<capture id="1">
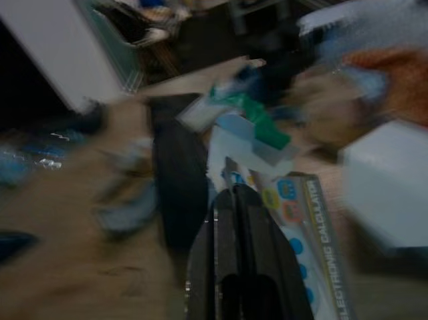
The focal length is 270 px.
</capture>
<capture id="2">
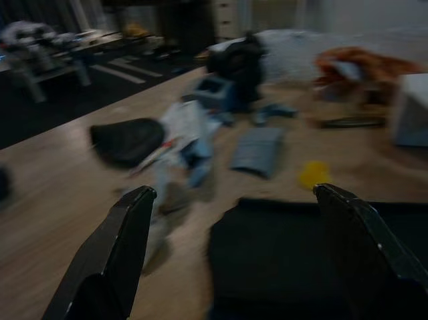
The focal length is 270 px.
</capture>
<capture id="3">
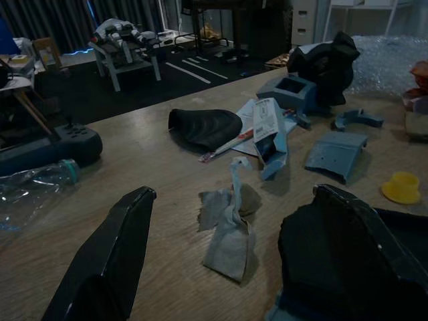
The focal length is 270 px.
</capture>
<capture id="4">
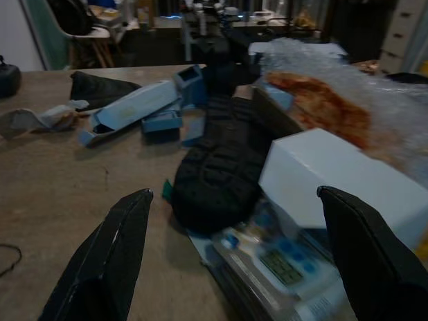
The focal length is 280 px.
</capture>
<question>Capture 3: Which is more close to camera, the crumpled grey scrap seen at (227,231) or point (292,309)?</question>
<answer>Point (292,309)</answer>
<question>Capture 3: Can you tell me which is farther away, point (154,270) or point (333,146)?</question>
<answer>Point (333,146)</answer>
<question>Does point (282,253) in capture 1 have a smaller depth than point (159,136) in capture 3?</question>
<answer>Yes</answer>
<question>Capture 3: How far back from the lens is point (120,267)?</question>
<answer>0.071 m</answer>
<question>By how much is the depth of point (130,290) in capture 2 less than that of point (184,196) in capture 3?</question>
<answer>0.212 m</answer>
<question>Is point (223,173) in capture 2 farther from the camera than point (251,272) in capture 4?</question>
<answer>Yes</answer>
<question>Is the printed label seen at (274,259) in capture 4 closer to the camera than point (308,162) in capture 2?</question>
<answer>Yes</answer>
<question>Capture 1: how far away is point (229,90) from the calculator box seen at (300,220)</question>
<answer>0.304 m</answer>
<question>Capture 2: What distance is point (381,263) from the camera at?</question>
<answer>0.067 m</answer>
